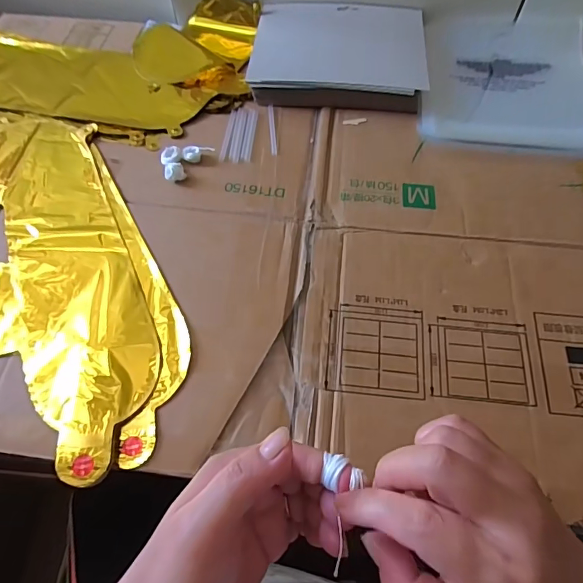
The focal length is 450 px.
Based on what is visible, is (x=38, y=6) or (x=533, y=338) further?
(x=38, y=6)

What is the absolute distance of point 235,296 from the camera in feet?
1.346

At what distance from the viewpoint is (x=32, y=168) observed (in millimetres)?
488

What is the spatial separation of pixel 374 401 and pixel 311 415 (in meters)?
0.053

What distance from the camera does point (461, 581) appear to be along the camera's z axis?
0.174 metres

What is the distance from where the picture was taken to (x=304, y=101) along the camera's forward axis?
54.3cm

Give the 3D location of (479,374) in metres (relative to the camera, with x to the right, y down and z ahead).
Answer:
(0.158, 0.070, 0.375)

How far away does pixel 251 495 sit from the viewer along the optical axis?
0.636 ft

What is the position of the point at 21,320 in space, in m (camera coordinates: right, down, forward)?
(-0.242, 0.026, 0.399)

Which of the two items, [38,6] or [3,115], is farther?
[38,6]

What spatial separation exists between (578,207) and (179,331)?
0.418 m

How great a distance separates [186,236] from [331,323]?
168 mm

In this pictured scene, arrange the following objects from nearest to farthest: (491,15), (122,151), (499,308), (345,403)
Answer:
(345,403) < (499,308) < (122,151) < (491,15)

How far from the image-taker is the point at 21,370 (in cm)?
37.2

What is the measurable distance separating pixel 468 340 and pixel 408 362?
2.30 inches

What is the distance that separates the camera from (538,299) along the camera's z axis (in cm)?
40.7

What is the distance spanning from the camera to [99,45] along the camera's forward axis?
0.620m

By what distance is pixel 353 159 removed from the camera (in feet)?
1.630

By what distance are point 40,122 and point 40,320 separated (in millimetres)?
272

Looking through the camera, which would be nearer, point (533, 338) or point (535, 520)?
point (535, 520)

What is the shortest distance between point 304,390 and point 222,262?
0.481 feet

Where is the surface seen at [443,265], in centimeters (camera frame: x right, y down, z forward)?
(14.5, -2.5, 42.3)

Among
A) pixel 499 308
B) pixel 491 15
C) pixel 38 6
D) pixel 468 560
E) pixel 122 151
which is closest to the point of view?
pixel 468 560
